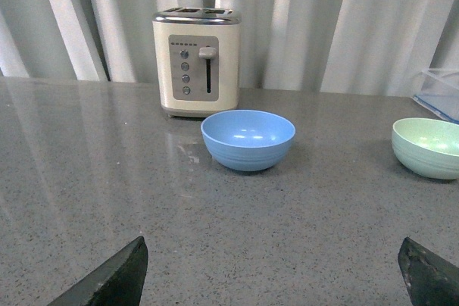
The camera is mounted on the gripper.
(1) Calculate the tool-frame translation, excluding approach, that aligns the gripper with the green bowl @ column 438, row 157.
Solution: 0.246 meters to the right and 0.094 meters down
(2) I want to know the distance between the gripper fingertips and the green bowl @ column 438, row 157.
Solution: 0.382 meters
